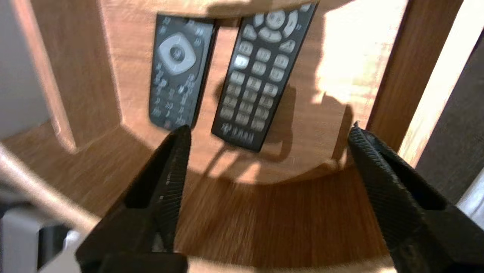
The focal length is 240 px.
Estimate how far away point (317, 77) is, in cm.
20.0
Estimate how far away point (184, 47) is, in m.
0.198
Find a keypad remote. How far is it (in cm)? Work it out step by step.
Pixel: (273, 31)
Opposite edges: (231, 57), (287, 79)
Size in pixels = √((287 − 231)² + (79 − 57)²) = 60 px
Real size ≈ 4.8 cm
Distance from the camera = focal length × real size / size in pixels = 240 × 4.8 / 60 = 19.2 cm
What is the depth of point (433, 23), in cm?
13.4
